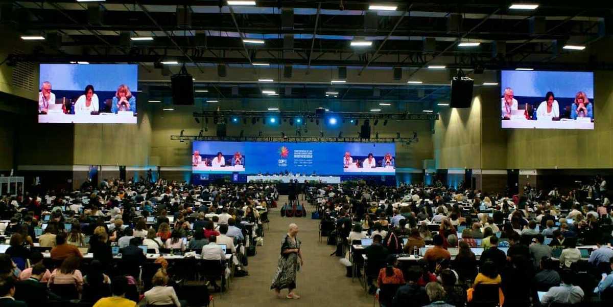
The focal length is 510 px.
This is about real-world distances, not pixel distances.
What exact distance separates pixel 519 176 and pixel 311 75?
1307cm

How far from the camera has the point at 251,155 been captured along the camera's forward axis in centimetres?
4075

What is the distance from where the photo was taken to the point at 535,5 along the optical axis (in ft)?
44.8

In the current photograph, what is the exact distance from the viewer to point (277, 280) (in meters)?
8.77

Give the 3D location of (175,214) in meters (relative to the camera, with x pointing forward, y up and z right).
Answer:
(13.79, -1.64, -3.52)

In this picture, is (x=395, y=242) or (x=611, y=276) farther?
(x=395, y=242)

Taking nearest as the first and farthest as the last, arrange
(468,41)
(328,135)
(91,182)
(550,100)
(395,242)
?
(395,242), (550,100), (468,41), (91,182), (328,135)

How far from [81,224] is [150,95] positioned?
28201 millimetres

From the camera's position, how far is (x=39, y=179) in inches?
1024

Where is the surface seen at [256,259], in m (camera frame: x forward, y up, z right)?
(13.04, -2.68, -1.28)

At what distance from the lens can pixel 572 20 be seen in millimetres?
19422

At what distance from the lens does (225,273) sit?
9039 mm

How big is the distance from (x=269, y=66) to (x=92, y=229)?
63.2ft

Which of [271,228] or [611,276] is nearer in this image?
[611,276]

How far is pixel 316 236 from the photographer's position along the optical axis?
57.2ft

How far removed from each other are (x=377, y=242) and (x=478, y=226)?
3.15m

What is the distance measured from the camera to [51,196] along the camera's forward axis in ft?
69.7

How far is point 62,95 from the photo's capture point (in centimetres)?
1781

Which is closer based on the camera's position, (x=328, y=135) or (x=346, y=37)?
(x=346, y=37)

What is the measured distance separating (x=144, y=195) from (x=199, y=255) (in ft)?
47.9

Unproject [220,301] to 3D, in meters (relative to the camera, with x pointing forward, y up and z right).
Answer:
(8.59, -2.47, -1.43)

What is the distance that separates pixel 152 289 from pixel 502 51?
791 inches

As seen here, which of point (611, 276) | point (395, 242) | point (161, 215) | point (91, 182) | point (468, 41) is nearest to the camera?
point (611, 276)
